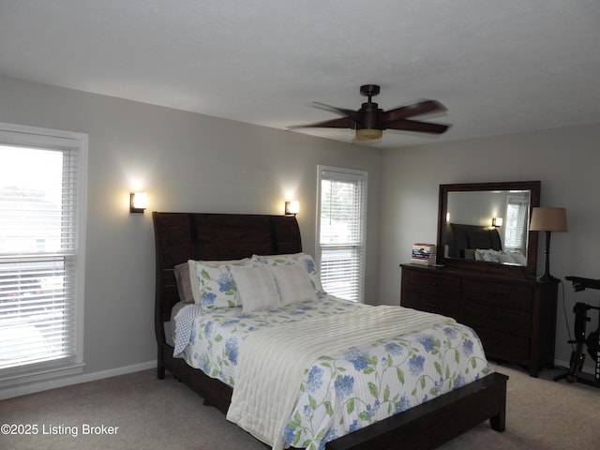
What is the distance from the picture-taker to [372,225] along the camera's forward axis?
247 inches

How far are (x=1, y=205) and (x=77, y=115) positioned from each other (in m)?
0.95

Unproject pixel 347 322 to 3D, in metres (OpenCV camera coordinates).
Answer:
(0.36, 0.75, 3.37)

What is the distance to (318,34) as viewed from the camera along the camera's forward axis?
2479 mm

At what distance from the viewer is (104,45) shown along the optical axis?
2.72 m

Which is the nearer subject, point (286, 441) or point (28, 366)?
point (286, 441)

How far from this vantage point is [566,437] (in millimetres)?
3152

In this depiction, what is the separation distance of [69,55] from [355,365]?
8.83 feet

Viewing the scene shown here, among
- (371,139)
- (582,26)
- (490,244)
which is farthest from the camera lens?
(490,244)

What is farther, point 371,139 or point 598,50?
point 371,139

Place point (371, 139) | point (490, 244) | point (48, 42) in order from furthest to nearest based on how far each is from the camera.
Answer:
point (490, 244)
point (371, 139)
point (48, 42)

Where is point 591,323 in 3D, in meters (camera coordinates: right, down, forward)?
(2.93, 1.00, 4.45)

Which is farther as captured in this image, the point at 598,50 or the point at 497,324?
the point at 497,324

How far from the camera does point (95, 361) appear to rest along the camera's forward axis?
3.94 metres

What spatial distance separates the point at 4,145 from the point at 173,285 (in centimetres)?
177

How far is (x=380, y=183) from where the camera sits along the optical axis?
6367 mm

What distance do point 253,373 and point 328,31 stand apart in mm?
2091

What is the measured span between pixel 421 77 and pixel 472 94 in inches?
26.1

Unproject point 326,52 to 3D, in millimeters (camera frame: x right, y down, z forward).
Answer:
(166, -1073, 2742)

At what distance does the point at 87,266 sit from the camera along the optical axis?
387 centimetres

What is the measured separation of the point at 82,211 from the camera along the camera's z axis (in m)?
3.81

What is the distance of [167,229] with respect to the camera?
4141 millimetres

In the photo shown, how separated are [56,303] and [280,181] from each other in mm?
2614
